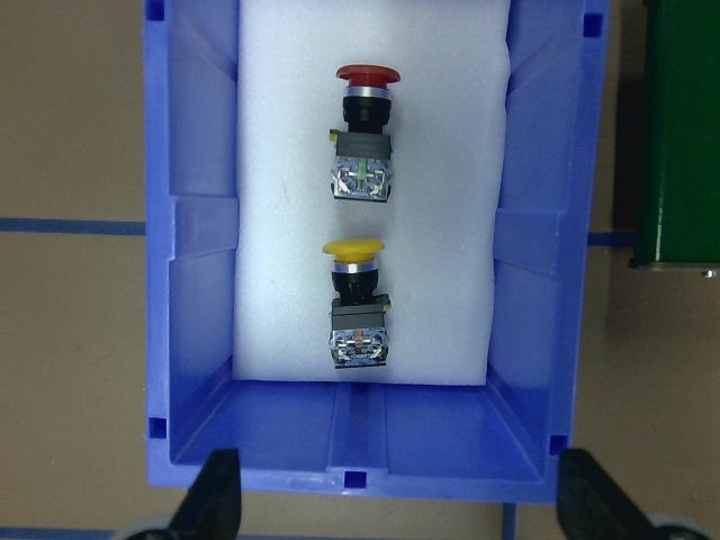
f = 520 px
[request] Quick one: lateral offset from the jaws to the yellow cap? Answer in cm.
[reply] left 1.9 centimeters
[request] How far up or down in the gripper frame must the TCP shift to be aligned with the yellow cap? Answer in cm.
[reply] up 5.3 centimeters
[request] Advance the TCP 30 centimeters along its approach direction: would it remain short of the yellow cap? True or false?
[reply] false
